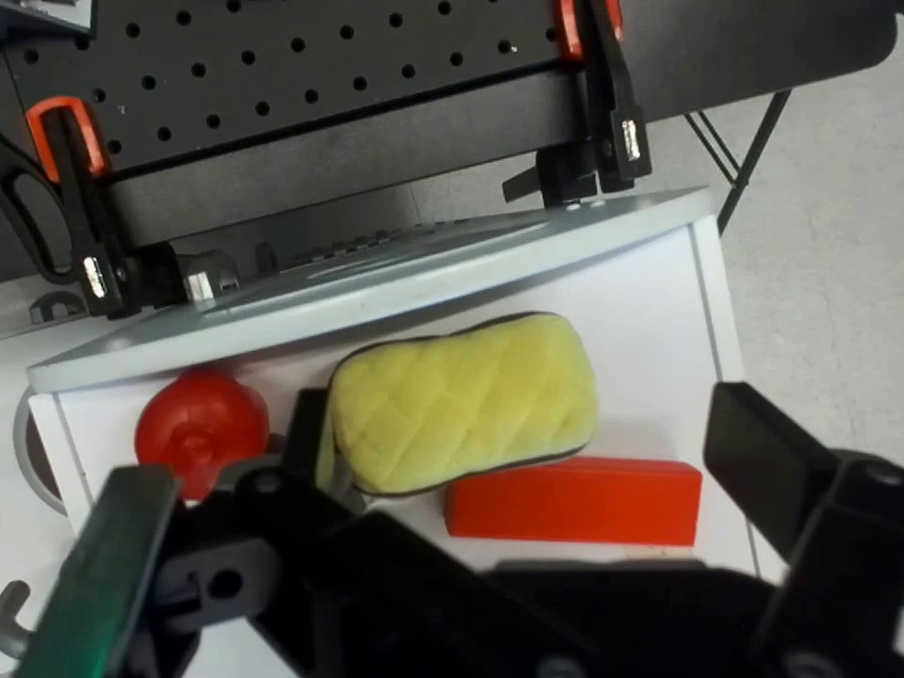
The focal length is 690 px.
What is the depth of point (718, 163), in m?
1.081
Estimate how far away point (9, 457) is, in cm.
61.8
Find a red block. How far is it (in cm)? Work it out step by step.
Position in the image: (576, 505)
Edge pixels: (444, 494), (699, 504)
Apparent size = √((699 - 444)² + (504 - 494)²) = 255 px
Real size ≈ 9.3 cm
Depth = focal length × real size / apparent size = 690 × 9.3 / 255 = 25.2 cm
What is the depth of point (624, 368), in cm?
26.2
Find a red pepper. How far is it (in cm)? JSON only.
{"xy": [198, 424], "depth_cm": 20.8}
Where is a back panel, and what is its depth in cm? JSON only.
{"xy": [380, 296], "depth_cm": 20.1}
